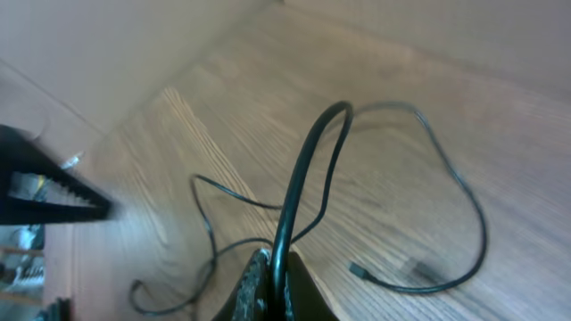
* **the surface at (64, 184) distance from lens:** 185mm.
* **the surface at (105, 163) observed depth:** 715mm.
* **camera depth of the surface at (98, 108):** 749mm.
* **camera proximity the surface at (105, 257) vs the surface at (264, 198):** The surface at (264, 198).
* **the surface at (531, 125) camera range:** 357mm.
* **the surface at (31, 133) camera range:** 693mm.
